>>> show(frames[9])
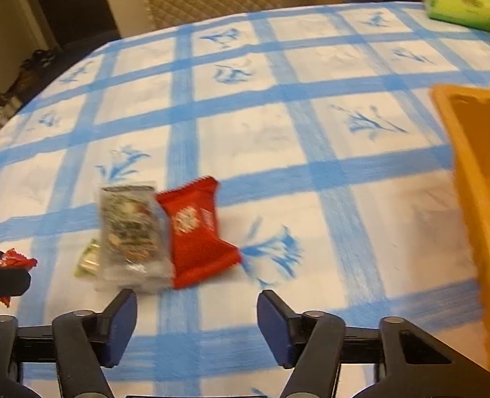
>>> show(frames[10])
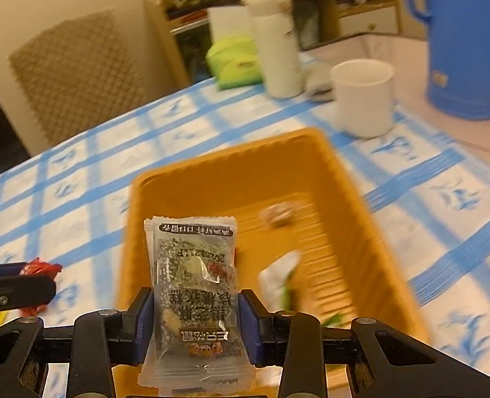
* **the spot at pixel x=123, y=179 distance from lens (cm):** 53
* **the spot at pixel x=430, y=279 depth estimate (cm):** 29
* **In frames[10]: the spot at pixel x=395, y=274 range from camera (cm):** 23
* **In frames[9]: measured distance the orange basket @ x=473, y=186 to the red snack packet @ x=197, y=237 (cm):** 16
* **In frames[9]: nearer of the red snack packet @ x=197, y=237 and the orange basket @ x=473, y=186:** orange basket
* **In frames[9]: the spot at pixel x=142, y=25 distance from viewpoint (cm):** 125
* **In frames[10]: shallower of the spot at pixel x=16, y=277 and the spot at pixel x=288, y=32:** spot at pixel x=16, y=277
